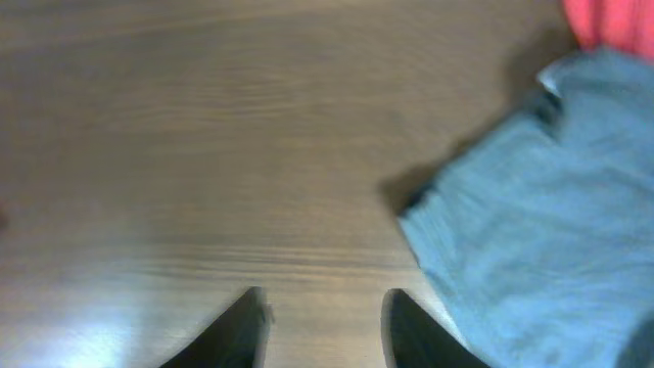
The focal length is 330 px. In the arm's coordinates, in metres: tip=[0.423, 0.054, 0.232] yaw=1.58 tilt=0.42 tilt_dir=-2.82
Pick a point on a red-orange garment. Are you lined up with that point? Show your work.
Red-orange garment: at (613, 18)
Where the gripper would land: (357, 211)
Error right in the image ≈ 0.213 m
Error up in the image ≈ 0.168 m
Image right, in the arm's axes = (cos(yaw), sin(yaw)) = (cos(1.58), sin(1.58)) = (-0.009, 1.000)
Image up, in the arm's axes = (-sin(yaw), cos(yaw)) = (-1.000, -0.009)
Move = error right × image right + error up × image up = 0.213 × (-0.009, 1.000) + 0.168 × (-1.000, -0.009) = (-0.170, 0.211) m
New position = tip + move = (0.423, 0.054) + (-0.170, 0.211) = (0.253, 0.265) m
Distance to move = √((-0.170)² + 0.211²) = 0.271 m
Lined up (within 0.02 m)? 0.271 ≥ 0.02, so no
